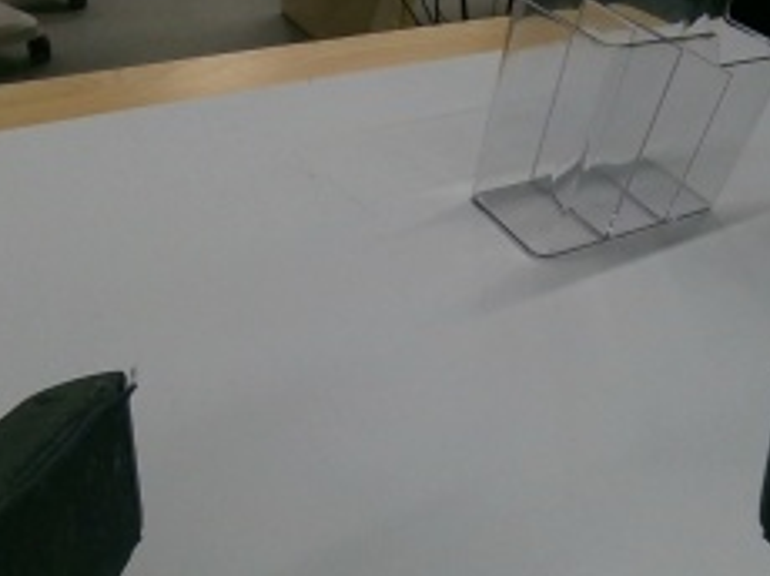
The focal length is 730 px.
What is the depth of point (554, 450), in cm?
25.9
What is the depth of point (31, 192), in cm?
33.5
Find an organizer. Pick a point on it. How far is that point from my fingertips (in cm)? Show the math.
Where the fingertips would meet: pixel (437, 410), depth ≈ 11.4 cm
Organizer: pixel (621, 112), depth ≈ 29.4 cm
Ahead = object depth − fingertip depth = 29.4 − 11.4 = 18.0 cm
Right of the fingertips ≈ 9.0 cm
Down from the fingertips ≈ -10.9 cm
Straight-line distance = √(ahead² + right² + down²) = √(18.0² + 9.0² + (-10.9)²) = 22.9 cm
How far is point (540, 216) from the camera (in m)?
0.33
